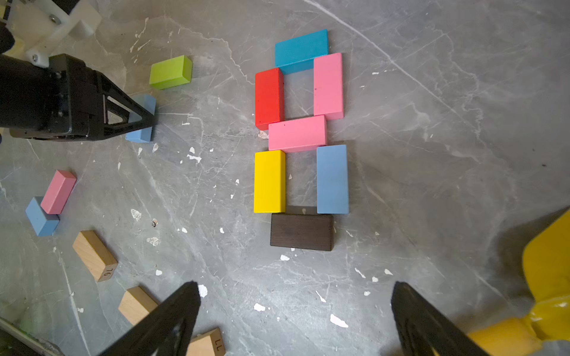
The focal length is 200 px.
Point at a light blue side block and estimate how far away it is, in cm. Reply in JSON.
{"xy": [332, 179], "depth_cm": 18.5}
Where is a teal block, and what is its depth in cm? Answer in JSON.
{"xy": [301, 49], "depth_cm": 21.6}
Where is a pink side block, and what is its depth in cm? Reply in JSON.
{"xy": [328, 86], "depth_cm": 20.1}
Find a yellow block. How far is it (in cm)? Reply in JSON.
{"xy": [269, 182], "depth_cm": 20.4}
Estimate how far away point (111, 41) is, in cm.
34.7
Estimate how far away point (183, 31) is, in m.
0.298
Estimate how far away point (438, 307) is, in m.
0.161
